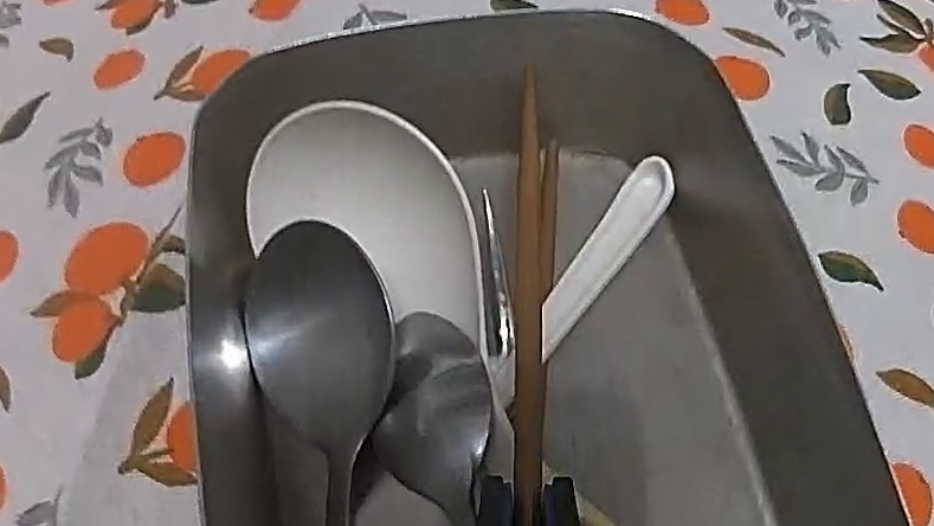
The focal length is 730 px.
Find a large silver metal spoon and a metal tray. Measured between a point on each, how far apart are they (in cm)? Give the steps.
Large silver metal spoon: pixel (433, 430), depth: about 14.9 cm
Metal tray: pixel (709, 414), depth: about 18.1 cm
Offset across the image: about 6.6 cm
Depth offset = 18.1 - 14.9 = 3.2 cm
Distance = sqrt(offset across the image^2 + depth offset^2) = sqrt(6.6^2 + 3.2^2) = 7.3 cm
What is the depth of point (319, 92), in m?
0.17
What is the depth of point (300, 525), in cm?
15.7
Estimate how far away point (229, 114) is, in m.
0.15
